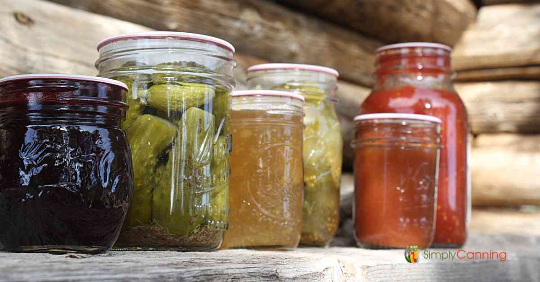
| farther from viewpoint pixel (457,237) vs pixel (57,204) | pixel (457,237) |
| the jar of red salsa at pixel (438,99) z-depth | 30.1 in |
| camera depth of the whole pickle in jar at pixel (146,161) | 21.9 in |
